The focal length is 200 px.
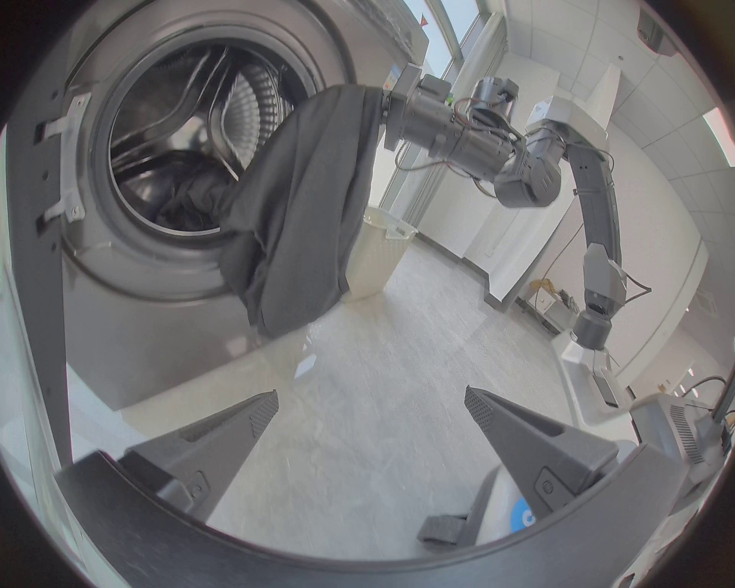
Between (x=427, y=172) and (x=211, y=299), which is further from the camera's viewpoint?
(x=427, y=172)

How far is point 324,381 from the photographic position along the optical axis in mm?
520

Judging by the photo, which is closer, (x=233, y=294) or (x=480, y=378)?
(x=233, y=294)

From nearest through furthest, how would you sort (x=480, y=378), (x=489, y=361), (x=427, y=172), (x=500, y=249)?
(x=480, y=378), (x=489, y=361), (x=427, y=172), (x=500, y=249)

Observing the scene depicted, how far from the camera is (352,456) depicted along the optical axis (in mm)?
382

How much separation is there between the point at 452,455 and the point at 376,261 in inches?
28.30

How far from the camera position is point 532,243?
4.220ft

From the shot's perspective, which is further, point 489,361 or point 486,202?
point 486,202

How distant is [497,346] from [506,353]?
7.8 cm

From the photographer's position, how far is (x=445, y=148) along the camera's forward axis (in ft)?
0.588

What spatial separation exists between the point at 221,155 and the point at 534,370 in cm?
186.5

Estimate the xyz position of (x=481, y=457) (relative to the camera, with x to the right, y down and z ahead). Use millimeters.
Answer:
(369, 528, 467)

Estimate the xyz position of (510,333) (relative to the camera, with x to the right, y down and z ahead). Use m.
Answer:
(1.145, 0.318, 1.361)

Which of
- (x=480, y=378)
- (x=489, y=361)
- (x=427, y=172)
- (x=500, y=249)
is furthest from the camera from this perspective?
(x=500, y=249)

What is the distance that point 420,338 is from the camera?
33.69 inches

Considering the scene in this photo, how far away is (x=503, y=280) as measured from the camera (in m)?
1.531

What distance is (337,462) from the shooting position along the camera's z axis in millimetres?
360

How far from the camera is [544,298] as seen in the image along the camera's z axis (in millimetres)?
1774

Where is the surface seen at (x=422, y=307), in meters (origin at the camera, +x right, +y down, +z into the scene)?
(0.312, 0.077, 1.094)

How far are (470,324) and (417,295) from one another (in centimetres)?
40.7

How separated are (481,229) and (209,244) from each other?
2.547 metres

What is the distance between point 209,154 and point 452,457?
1029 mm

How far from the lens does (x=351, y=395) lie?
1.700 ft
